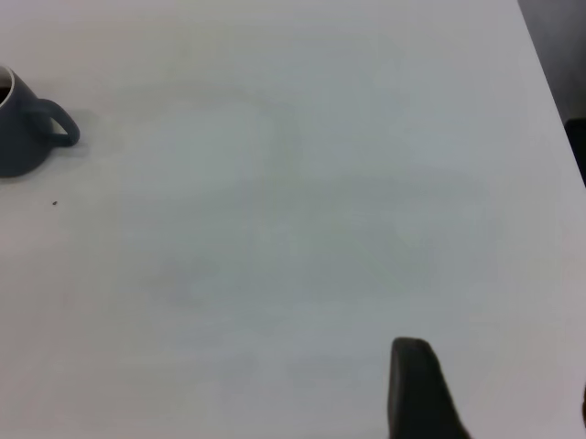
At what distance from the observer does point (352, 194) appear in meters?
0.564

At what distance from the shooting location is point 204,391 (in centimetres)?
47.0

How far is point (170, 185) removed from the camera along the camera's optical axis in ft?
1.882

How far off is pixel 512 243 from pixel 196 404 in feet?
1.069

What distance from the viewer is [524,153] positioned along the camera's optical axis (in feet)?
1.924

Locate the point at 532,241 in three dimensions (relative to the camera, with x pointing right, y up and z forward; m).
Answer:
(0.233, -0.017, 0.536)

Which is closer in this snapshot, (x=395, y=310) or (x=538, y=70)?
(x=395, y=310)

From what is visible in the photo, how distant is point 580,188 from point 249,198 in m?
0.332

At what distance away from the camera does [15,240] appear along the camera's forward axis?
54.6 cm

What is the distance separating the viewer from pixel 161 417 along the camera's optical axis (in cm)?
46.1

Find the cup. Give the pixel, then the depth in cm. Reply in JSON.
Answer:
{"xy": [20, 128], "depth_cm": 54.1}

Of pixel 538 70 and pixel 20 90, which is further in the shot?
pixel 538 70

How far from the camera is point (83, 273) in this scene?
526mm

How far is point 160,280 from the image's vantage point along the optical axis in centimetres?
52.1

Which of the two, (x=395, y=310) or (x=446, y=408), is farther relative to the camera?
(x=395, y=310)

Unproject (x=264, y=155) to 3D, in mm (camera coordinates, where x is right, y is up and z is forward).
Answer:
(-25, 73, 590)

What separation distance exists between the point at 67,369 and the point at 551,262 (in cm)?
44.6

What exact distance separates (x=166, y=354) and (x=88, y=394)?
0.070m
